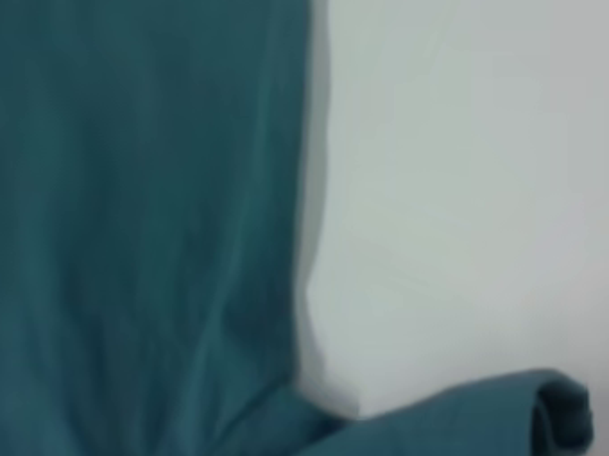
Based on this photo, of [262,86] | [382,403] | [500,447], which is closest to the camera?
[500,447]

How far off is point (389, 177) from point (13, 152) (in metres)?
0.10

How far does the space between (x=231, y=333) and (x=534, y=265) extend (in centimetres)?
7.4

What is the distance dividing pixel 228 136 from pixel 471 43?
6.9 cm

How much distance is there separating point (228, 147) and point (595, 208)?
0.09 m

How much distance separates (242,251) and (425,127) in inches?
2.25

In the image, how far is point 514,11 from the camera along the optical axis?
0.953ft

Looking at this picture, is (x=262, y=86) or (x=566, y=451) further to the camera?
(x=262, y=86)

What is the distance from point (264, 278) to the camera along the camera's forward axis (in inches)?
10.60

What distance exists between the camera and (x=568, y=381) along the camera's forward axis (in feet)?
0.76

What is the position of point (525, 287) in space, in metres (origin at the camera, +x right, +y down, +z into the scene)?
(0.052, 0.014, 0.260)

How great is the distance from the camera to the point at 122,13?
0.31 m

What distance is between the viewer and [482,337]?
25.7 centimetres

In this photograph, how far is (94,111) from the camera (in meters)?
0.30

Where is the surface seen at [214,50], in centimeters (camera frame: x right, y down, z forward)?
(-2.5, -5.0, 30.0)

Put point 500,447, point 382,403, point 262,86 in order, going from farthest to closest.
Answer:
point 262,86
point 382,403
point 500,447

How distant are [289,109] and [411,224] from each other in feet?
0.15

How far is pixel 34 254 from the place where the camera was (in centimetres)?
28.2

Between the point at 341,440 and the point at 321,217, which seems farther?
the point at 321,217

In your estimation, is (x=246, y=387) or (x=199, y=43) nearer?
(x=246, y=387)

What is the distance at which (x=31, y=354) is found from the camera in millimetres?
270

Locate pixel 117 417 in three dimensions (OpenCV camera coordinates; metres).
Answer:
(-0.044, 0.045, 0.259)

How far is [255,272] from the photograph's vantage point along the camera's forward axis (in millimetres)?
270
